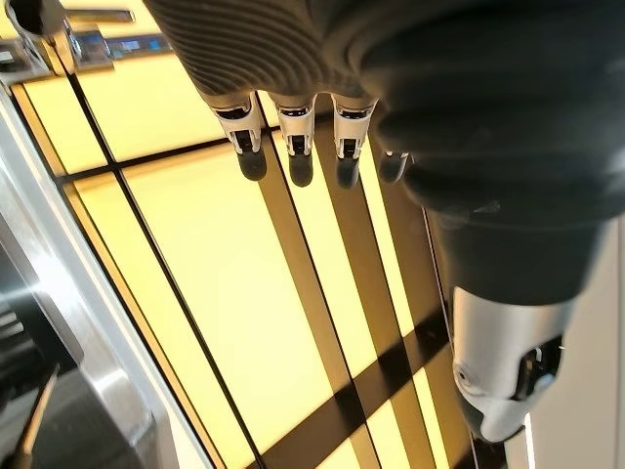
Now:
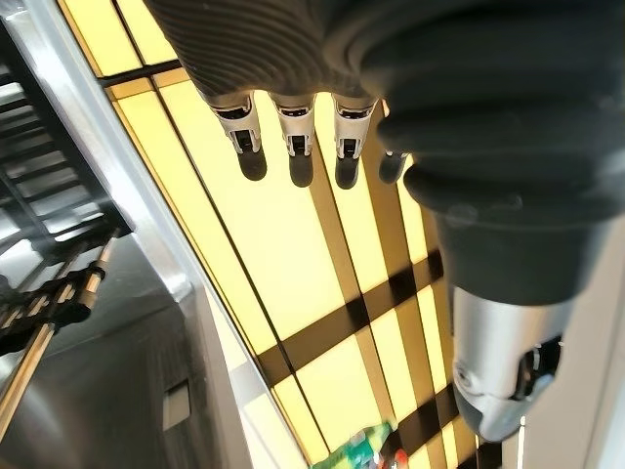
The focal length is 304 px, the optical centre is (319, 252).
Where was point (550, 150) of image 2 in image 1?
on the gripper
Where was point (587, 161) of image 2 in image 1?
on the gripper
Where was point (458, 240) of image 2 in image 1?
on the gripper
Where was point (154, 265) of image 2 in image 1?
[105, 399]
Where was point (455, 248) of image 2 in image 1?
on the gripper
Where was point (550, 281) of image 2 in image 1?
on the gripper
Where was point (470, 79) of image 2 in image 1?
on the gripper
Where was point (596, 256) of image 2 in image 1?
on the gripper
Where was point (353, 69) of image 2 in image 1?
on the gripper
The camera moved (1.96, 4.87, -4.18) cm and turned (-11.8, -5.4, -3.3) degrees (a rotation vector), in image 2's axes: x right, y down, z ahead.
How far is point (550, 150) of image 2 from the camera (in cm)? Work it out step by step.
In image 1: it moves with the camera, so can't triangulate
Depth by eye ~ 4.6 cm
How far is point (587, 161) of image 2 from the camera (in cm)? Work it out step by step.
In image 1: it moves with the camera, so can't triangulate
Depth by eye ~ 4.5 cm
